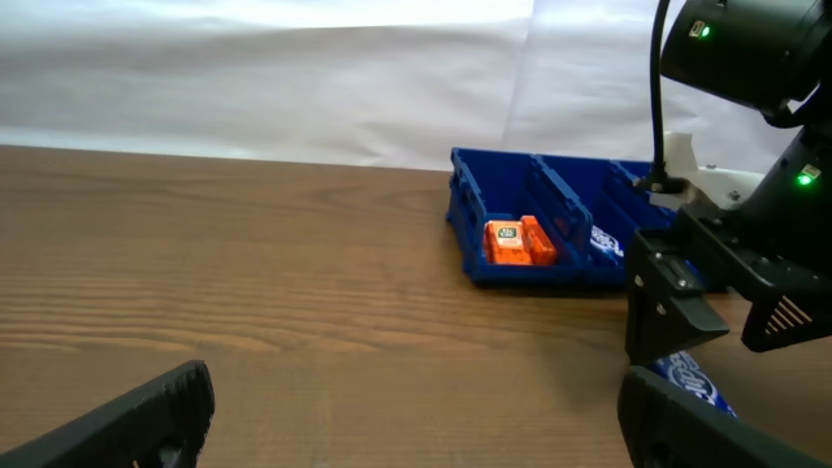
If I wanted my jaws lined up with the orange candy at (519, 243), how far would I slide sideways?
Estimate: 9.0 centimetres right.
if the hand moves 50 centimetres straight ahead, does it still fall short of the orange candy at (519, 243)
no
